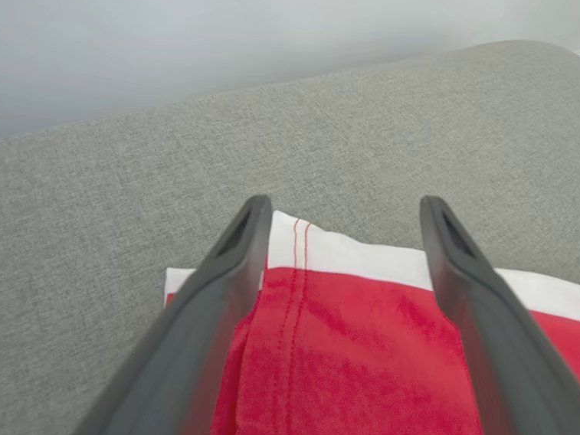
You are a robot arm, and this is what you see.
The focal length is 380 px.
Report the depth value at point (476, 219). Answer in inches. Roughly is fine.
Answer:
8 inches
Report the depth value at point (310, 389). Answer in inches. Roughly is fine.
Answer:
6 inches
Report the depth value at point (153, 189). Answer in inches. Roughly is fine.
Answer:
7 inches
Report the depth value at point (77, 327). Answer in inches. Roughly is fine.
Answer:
6 inches
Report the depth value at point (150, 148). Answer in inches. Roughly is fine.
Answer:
8 inches
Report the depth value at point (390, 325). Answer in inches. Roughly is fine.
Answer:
7 inches
